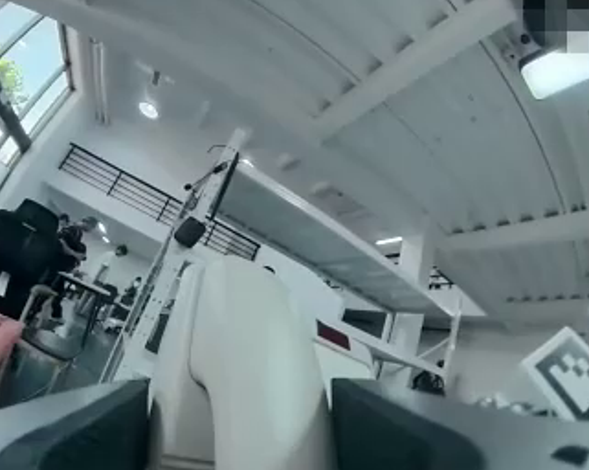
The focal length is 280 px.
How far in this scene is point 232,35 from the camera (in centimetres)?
156.7

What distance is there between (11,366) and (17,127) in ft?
16.637

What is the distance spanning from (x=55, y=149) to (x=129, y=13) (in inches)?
228.47

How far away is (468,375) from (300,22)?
5.392 metres

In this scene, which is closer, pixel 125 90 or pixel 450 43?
pixel 450 43

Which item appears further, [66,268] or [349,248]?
[66,268]

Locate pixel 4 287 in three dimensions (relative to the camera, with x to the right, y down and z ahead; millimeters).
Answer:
(-1817, 335, 1144)

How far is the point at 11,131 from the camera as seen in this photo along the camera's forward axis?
3.347 m

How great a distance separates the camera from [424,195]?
2.490 metres

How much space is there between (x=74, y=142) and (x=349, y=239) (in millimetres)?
7617

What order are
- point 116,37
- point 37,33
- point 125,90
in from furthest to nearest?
point 125,90
point 37,33
point 116,37

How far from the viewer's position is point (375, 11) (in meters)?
1.252

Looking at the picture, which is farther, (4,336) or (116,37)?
(116,37)

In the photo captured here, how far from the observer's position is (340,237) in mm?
1364

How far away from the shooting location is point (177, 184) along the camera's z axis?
22.127 feet

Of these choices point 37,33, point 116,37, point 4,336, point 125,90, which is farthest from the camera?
point 125,90

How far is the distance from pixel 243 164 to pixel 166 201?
20.810 feet

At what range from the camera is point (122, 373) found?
0.714m

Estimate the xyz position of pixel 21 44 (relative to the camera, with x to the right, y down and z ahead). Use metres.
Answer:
(-4.146, -3.162, 2.529)

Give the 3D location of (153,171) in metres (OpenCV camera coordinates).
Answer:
(-3.639, -1.703, 6.480)

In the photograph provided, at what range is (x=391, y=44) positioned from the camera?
1.397 m

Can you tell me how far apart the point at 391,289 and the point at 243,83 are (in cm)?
171.0

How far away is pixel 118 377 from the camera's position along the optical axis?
27.78 inches
